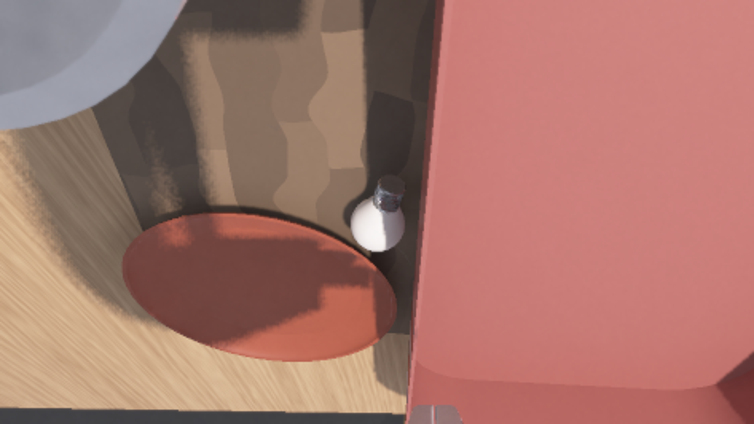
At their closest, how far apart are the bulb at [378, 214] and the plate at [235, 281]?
11 millimeters.
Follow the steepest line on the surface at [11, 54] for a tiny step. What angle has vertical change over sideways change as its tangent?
90°.
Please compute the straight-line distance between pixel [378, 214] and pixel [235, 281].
116 millimeters.
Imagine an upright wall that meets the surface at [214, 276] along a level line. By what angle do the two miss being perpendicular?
0°.
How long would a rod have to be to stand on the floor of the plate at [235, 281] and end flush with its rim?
9 millimeters.
